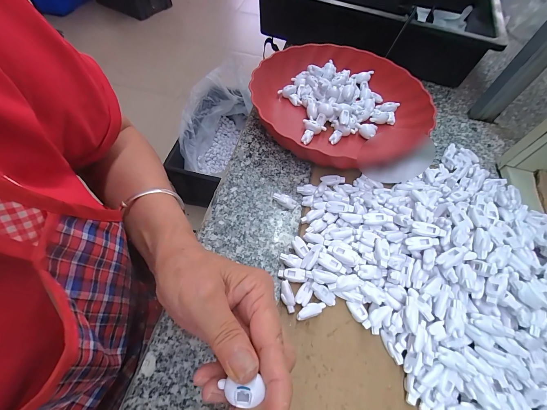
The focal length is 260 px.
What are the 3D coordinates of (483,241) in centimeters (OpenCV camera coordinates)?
(18.8, 3.2, 23.3)

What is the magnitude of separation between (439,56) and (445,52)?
1.1 cm

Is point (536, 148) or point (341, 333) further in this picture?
point (536, 148)

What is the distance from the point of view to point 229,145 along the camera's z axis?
132.3cm

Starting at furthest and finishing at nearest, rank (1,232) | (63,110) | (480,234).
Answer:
(480,234) → (63,110) → (1,232)

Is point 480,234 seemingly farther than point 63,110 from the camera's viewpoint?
Yes

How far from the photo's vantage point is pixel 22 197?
0.452 feet

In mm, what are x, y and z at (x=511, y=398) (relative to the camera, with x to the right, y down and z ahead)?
(186, 152, 204)

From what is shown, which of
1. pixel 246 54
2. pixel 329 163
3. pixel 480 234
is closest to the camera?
pixel 480 234

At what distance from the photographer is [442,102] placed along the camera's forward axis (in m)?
0.477

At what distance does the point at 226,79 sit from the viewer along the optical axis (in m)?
1.284

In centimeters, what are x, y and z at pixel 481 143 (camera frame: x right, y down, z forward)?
(31.8, -9.3, 39.7)

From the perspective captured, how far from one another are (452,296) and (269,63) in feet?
1.220

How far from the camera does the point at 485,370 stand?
8.07 inches

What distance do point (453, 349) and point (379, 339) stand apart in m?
0.056

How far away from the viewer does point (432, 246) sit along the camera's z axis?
0.248 m

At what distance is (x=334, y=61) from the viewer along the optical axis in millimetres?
435

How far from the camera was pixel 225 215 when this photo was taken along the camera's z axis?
0.297m

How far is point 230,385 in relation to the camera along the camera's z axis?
0.487 ft

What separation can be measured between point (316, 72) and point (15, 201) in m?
0.386

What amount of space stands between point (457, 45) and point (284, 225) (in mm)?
465

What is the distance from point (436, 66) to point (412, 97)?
7.50 inches

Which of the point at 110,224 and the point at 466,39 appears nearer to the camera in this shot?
the point at 110,224
